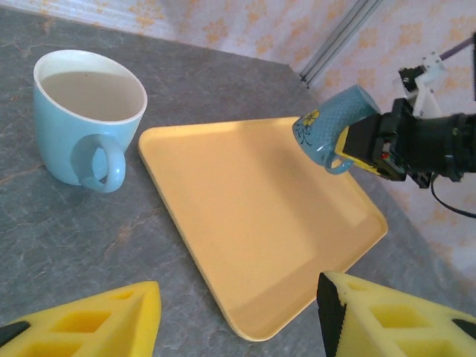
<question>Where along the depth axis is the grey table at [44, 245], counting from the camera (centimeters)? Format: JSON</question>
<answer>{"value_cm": 24.0}</answer>
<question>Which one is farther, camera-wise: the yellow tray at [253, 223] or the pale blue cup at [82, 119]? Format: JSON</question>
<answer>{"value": "yellow tray"}</answer>
